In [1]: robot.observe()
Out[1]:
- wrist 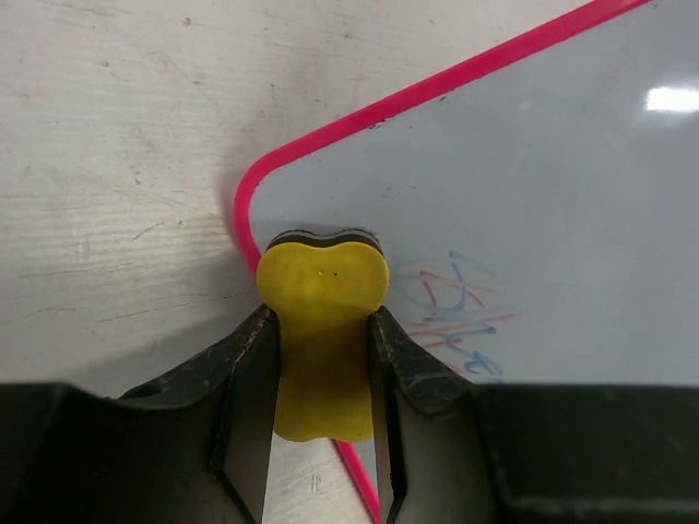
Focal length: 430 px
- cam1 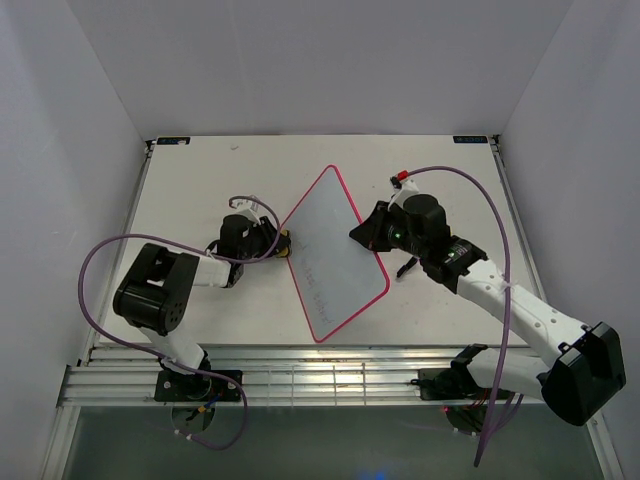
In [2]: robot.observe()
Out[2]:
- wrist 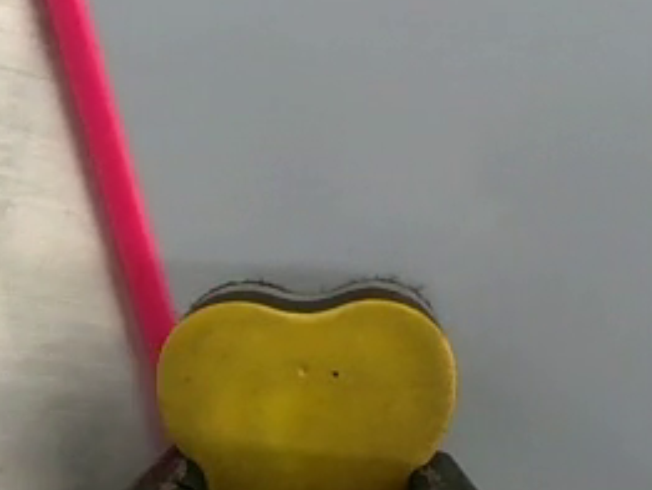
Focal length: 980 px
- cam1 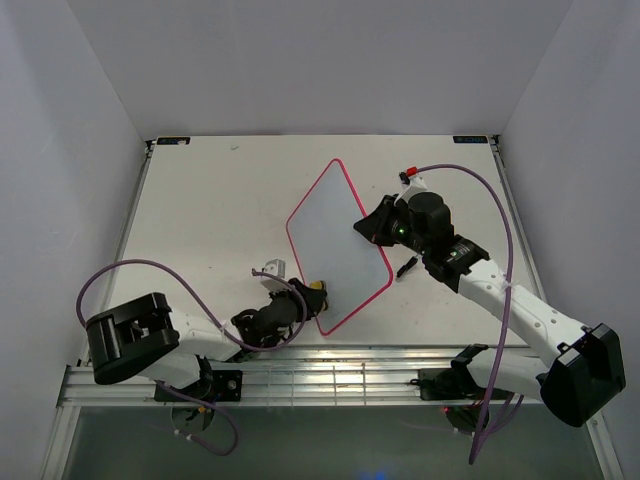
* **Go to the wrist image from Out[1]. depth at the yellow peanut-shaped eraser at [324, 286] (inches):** 5
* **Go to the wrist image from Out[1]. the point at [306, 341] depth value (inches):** 5
